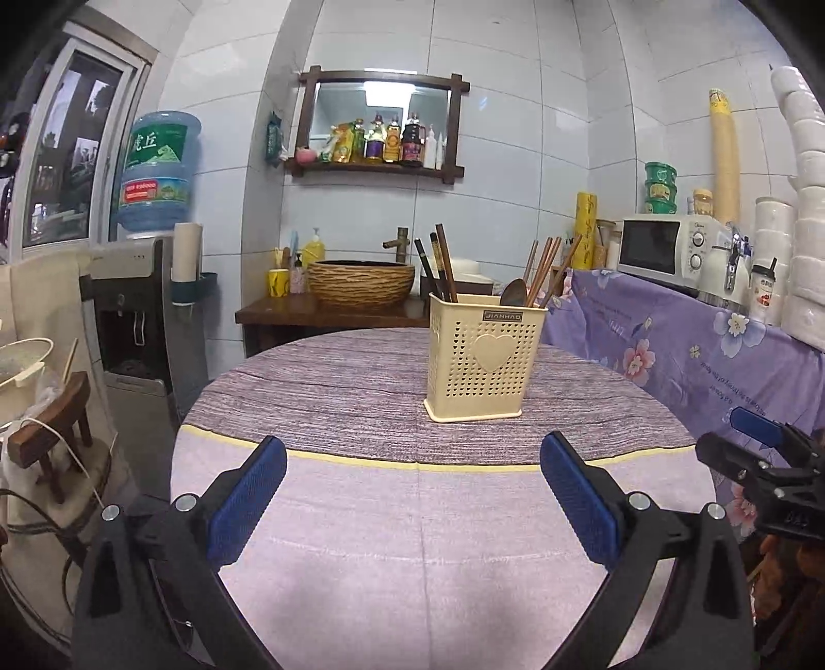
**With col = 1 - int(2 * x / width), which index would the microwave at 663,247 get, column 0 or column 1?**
column 0

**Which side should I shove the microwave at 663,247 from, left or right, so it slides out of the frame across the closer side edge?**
left

